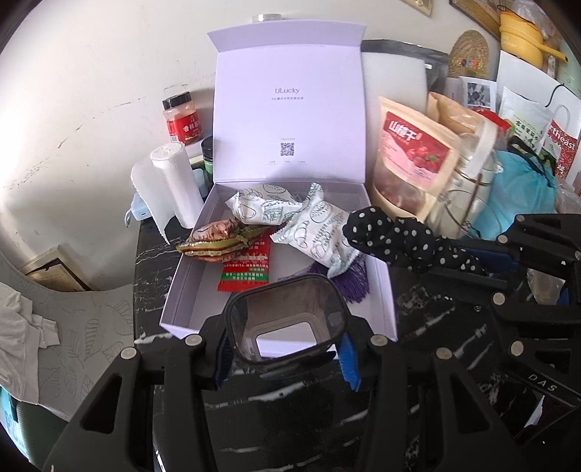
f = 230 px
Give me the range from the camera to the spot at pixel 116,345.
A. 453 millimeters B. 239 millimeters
A. 453 millimeters
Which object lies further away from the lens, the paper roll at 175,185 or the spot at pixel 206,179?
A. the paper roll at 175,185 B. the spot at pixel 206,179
B. the spot at pixel 206,179
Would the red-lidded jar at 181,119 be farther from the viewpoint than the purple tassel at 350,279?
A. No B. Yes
B. Yes
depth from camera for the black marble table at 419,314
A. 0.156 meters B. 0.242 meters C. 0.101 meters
B. 0.242 meters
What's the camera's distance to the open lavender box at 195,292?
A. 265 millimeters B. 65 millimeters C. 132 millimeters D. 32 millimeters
A. 265 millimeters
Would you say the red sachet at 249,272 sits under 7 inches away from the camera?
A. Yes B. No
B. No
